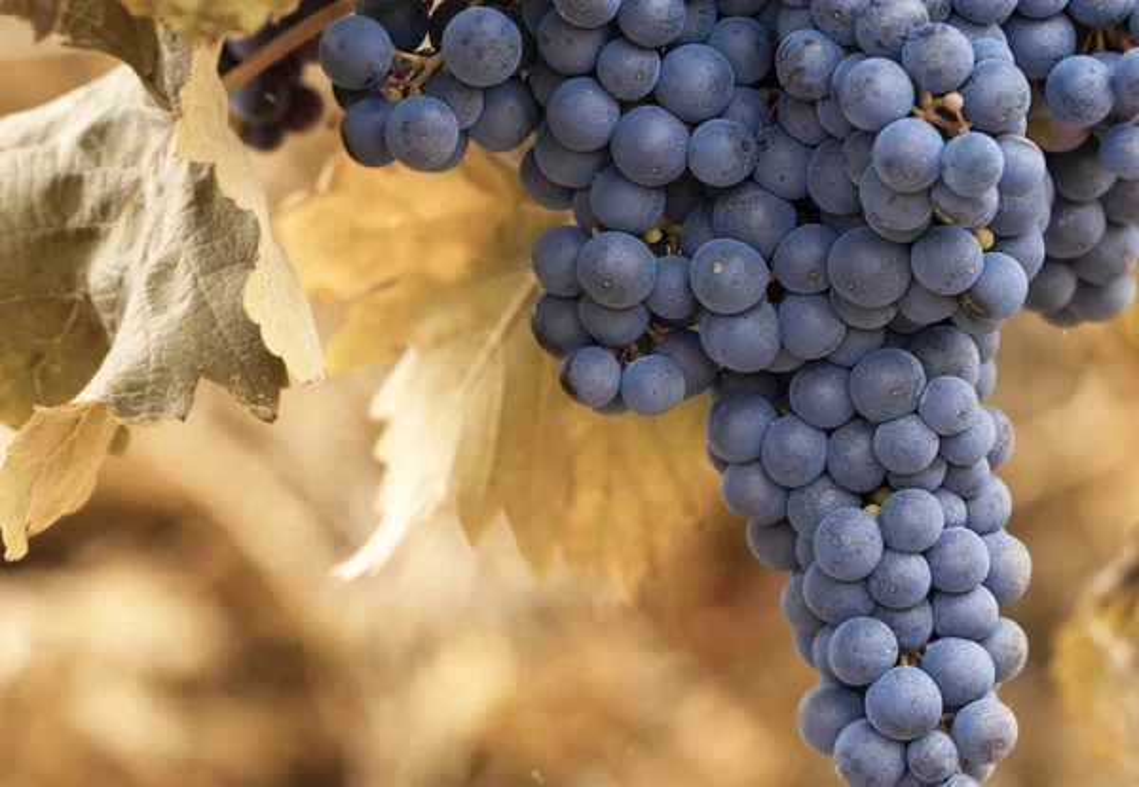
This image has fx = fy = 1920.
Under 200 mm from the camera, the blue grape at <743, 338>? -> nope
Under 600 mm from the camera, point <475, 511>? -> yep
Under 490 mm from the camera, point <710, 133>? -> yep
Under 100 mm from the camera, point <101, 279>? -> nope
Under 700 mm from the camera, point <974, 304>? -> yep
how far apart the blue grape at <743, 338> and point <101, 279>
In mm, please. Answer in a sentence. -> Going straight from the blue grape at <743, 338> to point <101, 279> covers 131 mm.
